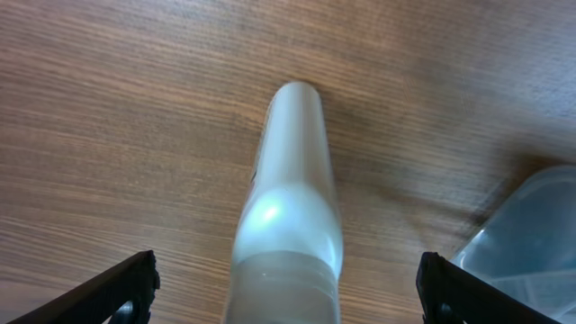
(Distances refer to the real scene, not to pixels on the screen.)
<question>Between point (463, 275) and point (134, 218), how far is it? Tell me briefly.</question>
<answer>roughly 20.8 cm</answer>
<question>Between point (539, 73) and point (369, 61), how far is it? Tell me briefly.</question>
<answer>roughly 8.1 cm</answer>
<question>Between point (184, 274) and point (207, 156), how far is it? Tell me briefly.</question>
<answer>roughly 12.4 cm</answer>
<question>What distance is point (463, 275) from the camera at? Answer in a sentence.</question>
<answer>It's about 7.4 cm away.</answer>
